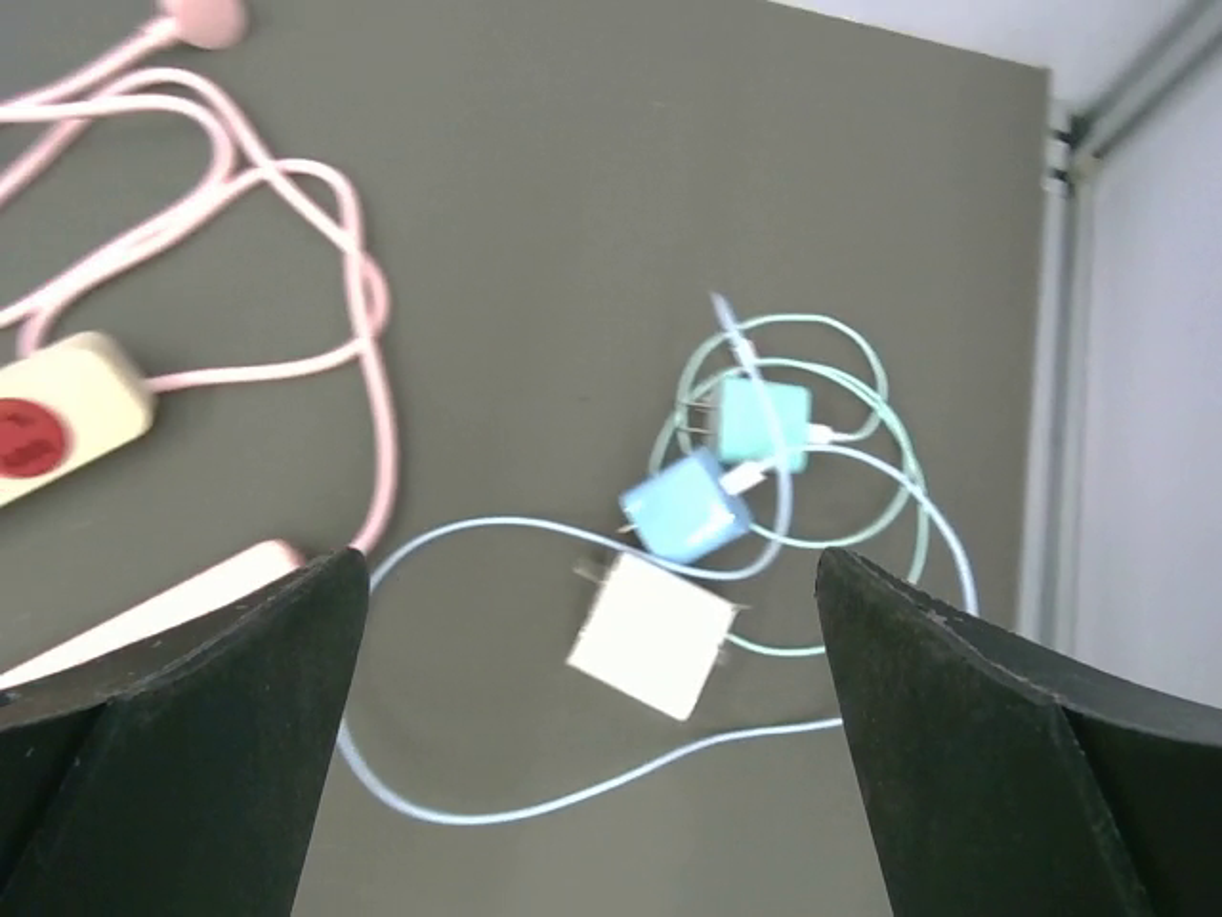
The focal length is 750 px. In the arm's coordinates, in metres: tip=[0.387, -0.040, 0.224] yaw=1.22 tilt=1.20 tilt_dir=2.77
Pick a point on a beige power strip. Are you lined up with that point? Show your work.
Beige power strip: at (73, 400)
Where the gripper would land, going straight down: (566, 652)
Offset right in the picture ≈ -0.220 m
Offset up in the picture ≈ 0.101 m
Picture right, in the arm's axes = (cos(yaw), sin(yaw)) = (cos(1.22), sin(1.22)) = (0.344, 0.939)
Picture up, in the arm's axes = (-sin(yaw), cos(yaw)) = (-0.939, 0.344)
Move = offset right × picture right + offset up × picture up = -0.220 × (0.344, 0.939) + 0.101 × (-0.939, 0.344) = (-0.171, -0.172) m
Target = tip + move = (0.387, -0.040) + (-0.171, -0.172) = (0.216, -0.212) m
Distance to move = √((-0.171)² + (-0.172)²) = 0.243 m
Lined up (within 0.02 m)? 0.243 ≥ 0.02, so no
